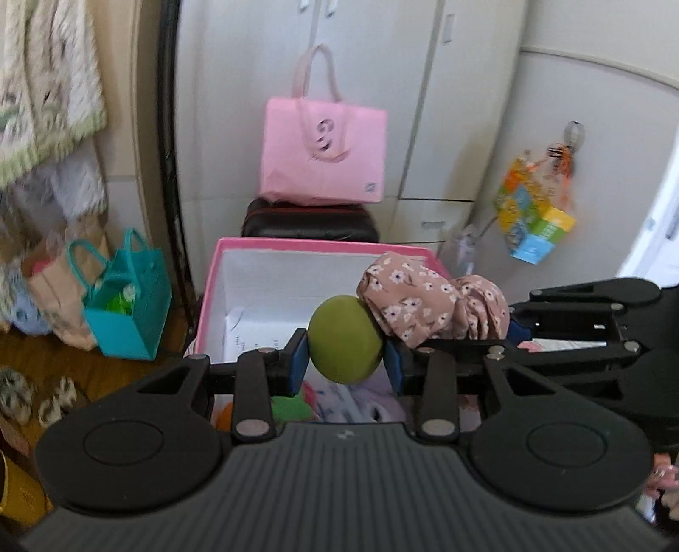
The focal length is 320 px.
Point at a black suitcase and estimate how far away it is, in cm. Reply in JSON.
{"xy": [309, 223], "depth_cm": 78.9}
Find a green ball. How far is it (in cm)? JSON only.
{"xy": [345, 339], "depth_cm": 12.4}
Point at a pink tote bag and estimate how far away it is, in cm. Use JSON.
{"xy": [322, 153], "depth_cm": 76.0}
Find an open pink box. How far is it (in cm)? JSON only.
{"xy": [296, 245], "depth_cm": 28.2}
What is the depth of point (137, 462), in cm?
4.3
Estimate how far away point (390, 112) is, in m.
0.853
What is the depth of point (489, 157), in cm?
104.7
